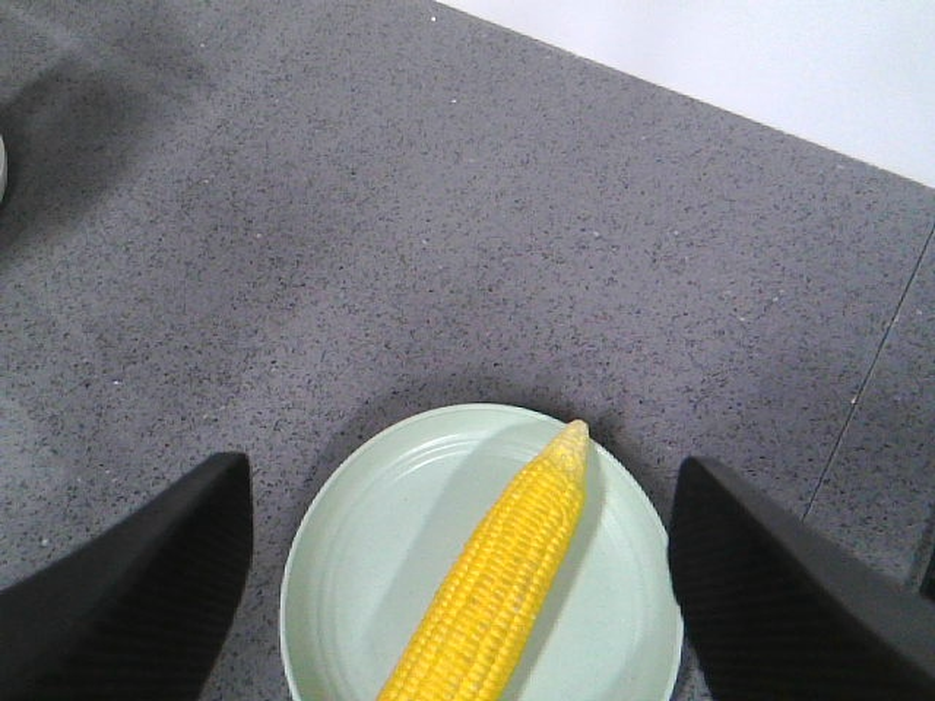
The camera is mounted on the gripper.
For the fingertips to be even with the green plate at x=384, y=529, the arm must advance 224 millimetres.
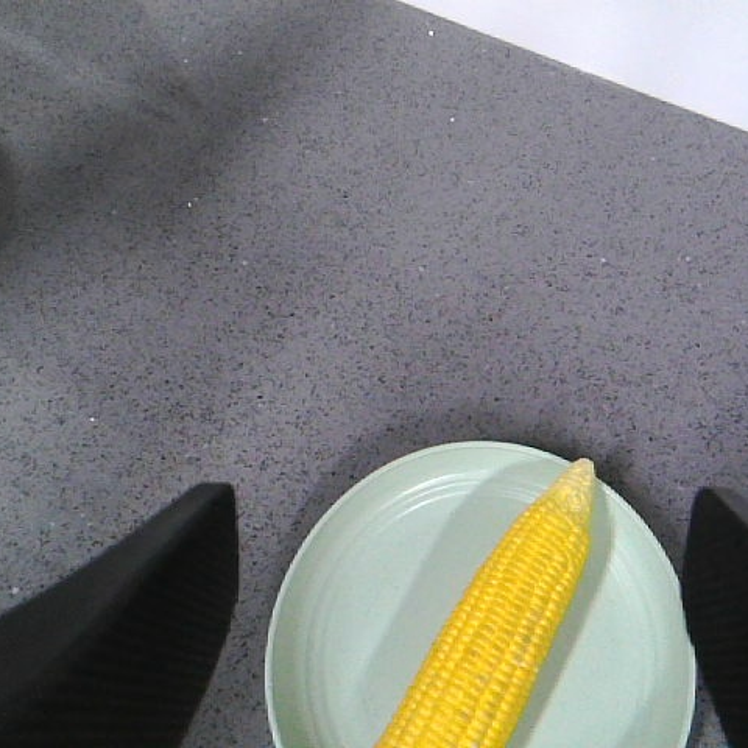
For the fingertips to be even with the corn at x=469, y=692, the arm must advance 147 millimetres.
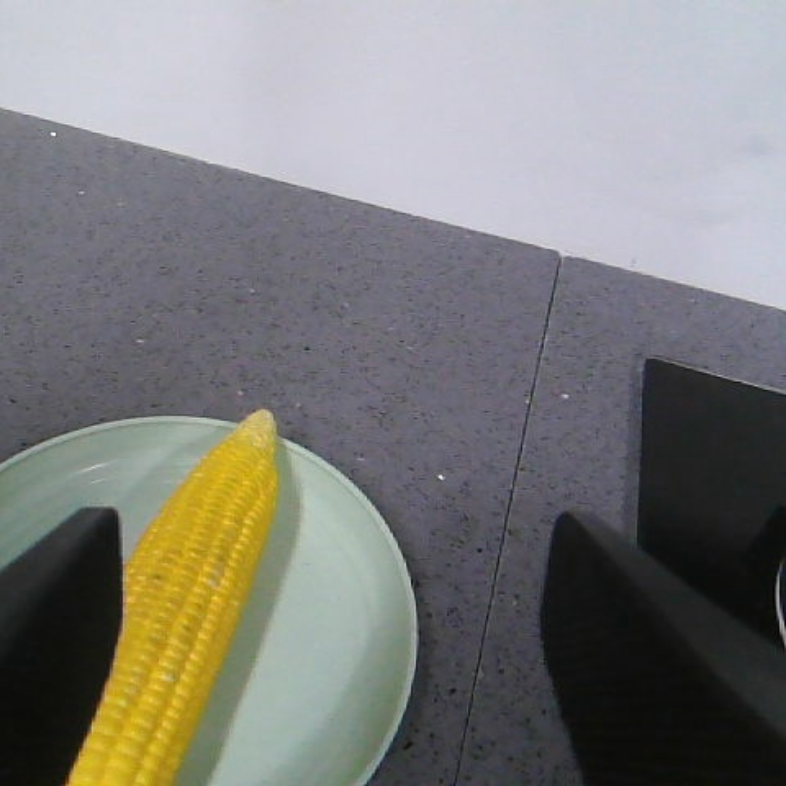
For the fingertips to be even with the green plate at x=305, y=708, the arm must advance 133 millimetres.
